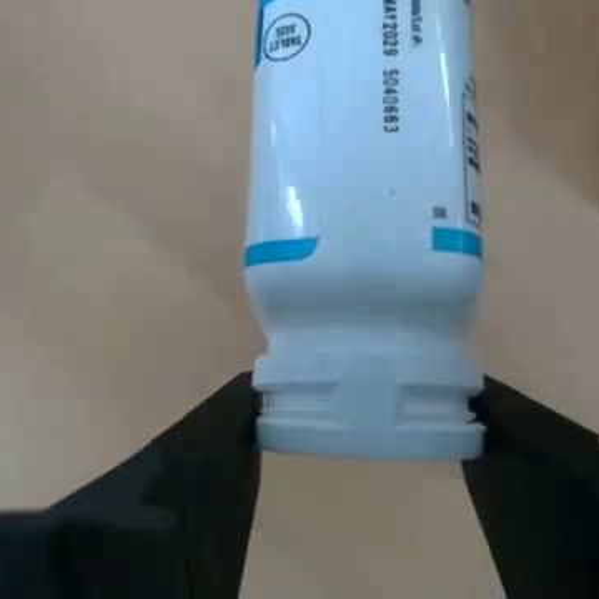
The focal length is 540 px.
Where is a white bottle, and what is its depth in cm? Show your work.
Position in the image: (366, 205)
Endpoints: (248, 229), (480, 229)
Size in pixels = 480 - 248 = 232 px
True size ~ 3.7 cm
Distance = focal length * true size / size in pixels = 540 * 3.7 / 232 = 8.6 cm
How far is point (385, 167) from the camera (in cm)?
8.4
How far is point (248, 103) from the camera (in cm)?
15.9
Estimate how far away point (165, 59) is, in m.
0.159
